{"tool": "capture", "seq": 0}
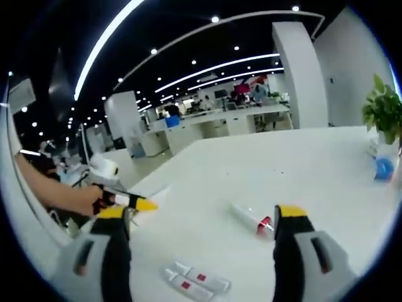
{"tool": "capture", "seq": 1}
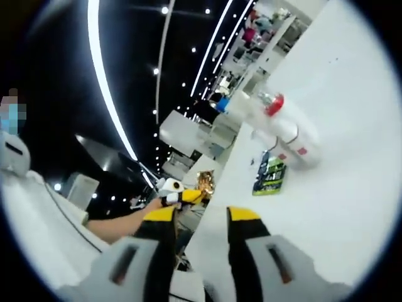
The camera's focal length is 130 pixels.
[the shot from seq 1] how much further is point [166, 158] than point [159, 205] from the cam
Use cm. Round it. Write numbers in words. five hundred sixteen centimetres
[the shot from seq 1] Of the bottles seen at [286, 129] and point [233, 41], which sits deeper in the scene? point [233, 41]
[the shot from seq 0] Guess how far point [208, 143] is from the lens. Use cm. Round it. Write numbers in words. one hundred two centimetres
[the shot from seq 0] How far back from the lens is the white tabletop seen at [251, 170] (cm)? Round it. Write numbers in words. fifty-one centimetres
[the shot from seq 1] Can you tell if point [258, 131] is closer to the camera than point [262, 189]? yes
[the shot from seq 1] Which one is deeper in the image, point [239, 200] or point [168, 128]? point [168, 128]
